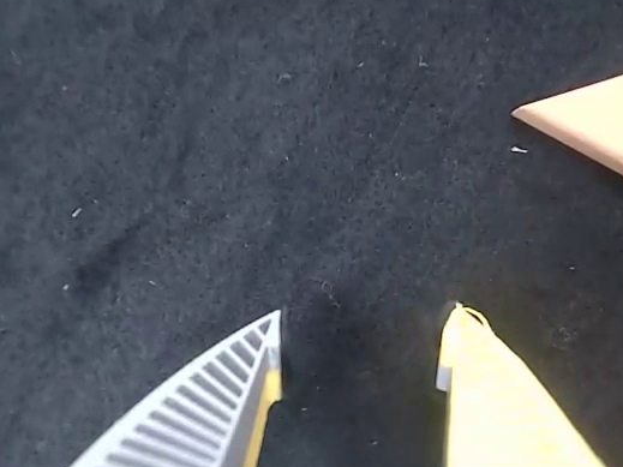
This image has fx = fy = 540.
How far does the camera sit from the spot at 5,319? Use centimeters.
It's roughly 14 cm from the lens.
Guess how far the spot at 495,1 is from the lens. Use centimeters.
That's 14 cm.
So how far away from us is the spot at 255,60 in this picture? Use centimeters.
Looks like 14 cm.
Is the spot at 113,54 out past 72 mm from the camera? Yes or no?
yes
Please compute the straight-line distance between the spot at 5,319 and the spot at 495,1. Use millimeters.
About 150 mm.
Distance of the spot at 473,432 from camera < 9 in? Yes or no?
yes
